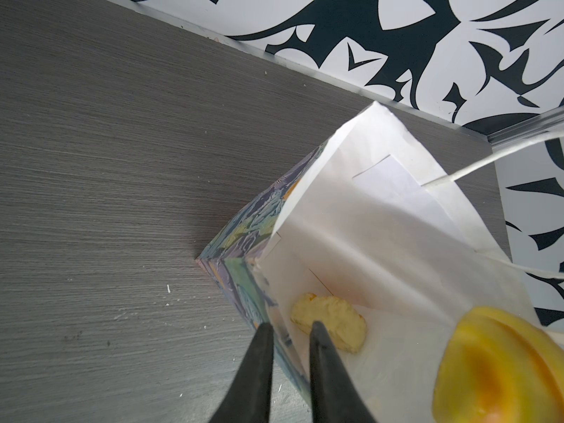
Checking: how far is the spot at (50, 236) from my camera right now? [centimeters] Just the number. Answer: 26.2
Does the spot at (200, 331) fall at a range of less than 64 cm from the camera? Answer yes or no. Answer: Yes.
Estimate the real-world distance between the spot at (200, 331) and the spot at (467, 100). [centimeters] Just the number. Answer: 70.4
